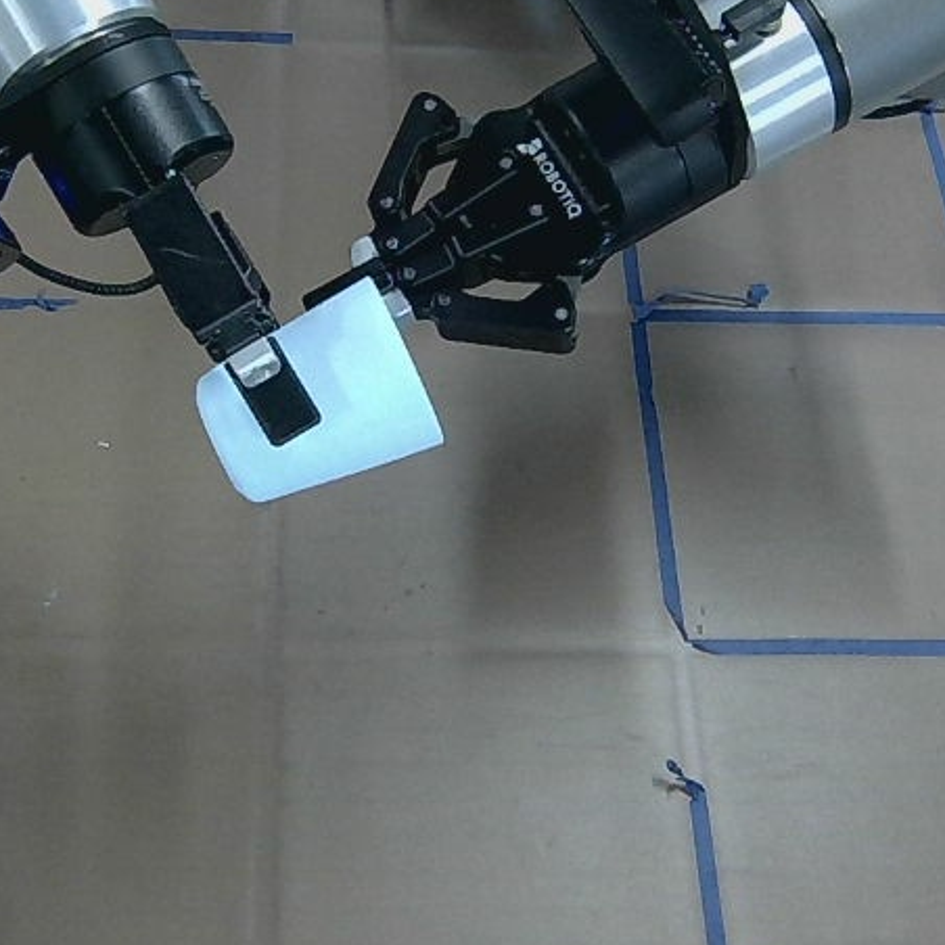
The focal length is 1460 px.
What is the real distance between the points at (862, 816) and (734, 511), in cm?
19.6
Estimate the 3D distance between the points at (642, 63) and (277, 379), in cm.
17.7
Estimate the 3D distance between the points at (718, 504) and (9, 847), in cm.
46.6
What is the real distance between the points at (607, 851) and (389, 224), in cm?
39.0
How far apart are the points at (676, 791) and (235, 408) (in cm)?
39.4
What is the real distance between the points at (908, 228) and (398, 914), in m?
0.600
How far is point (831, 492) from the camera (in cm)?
92.6
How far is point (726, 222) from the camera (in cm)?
102.7
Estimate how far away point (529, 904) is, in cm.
78.7
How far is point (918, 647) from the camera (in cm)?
87.1
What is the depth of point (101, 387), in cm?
93.9
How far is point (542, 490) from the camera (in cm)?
91.2
